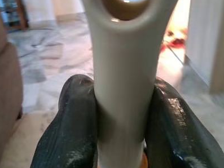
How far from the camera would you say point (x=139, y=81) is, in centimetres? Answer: approx. 7.1 centimetres
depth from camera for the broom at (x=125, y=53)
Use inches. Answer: approx. 2.5 inches
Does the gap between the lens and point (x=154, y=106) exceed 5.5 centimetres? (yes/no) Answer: yes
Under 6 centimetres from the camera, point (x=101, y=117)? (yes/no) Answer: no
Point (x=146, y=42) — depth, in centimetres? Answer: approx. 6.4 centimetres
